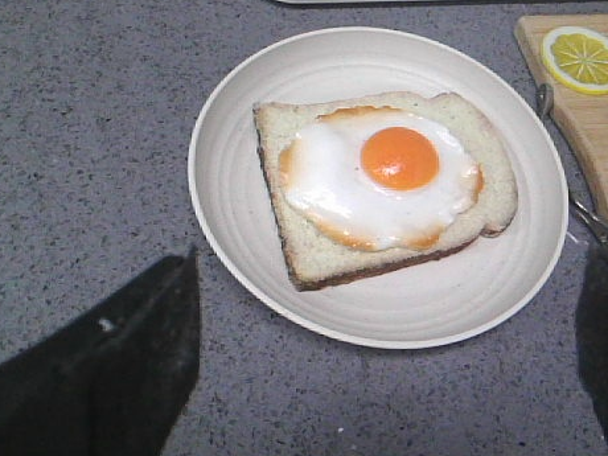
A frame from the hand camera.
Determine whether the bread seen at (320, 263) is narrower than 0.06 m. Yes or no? no
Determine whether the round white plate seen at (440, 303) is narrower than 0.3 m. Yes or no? yes
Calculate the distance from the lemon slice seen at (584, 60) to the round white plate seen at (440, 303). 20.3 cm
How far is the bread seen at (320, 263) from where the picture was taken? 30.4 cm
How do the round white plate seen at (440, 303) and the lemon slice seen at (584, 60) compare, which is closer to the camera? the round white plate
